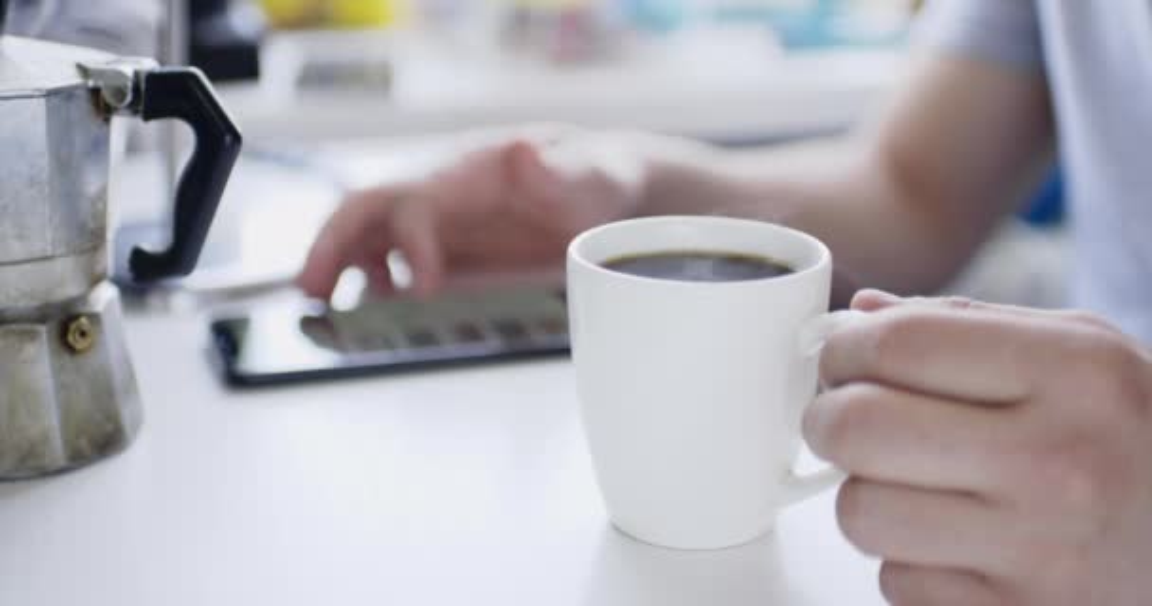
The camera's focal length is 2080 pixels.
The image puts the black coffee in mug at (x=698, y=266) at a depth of 26.0 in.
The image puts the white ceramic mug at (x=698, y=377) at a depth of 24.4 in.
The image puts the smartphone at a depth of 31.9 in.
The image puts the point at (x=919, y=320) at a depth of 23.7 in.
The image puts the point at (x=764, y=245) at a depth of 26.0 in.
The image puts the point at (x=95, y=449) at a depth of 28.0 in.
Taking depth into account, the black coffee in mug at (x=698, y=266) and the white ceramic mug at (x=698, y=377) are 2.1 in apart.
